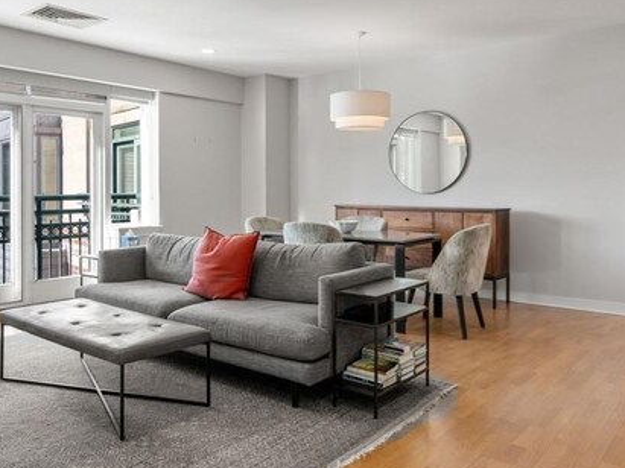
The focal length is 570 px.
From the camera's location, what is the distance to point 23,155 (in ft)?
16.4

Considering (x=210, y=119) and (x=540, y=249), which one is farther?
(x=210, y=119)

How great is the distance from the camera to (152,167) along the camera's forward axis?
20.2 feet

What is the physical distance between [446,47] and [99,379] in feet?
14.6

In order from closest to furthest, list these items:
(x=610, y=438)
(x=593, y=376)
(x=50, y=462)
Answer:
(x=50, y=462) < (x=610, y=438) < (x=593, y=376)

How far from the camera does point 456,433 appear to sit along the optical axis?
8.62 feet

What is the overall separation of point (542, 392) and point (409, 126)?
3642 mm

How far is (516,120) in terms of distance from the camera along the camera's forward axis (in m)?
5.56

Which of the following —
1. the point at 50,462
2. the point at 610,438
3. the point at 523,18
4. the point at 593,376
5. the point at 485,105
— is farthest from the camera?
the point at 485,105

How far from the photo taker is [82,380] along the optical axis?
3118mm

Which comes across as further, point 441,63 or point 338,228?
point 441,63

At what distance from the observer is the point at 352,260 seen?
3.30 meters

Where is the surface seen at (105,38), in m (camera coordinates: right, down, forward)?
(-1.91, -1.81, 5.02)

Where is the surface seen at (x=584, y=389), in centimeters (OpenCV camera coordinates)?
(145, 83, 324)

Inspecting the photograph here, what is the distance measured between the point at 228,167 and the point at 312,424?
4752 millimetres

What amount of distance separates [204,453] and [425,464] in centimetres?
88

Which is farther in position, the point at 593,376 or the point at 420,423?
the point at 593,376

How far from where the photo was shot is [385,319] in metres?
2.99

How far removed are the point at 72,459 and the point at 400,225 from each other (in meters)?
4.04

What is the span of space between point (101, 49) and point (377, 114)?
279 cm

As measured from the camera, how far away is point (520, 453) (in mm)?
2456

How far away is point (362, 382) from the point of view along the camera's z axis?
285 centimetres

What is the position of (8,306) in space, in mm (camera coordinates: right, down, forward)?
(-2796, 665, 5031)
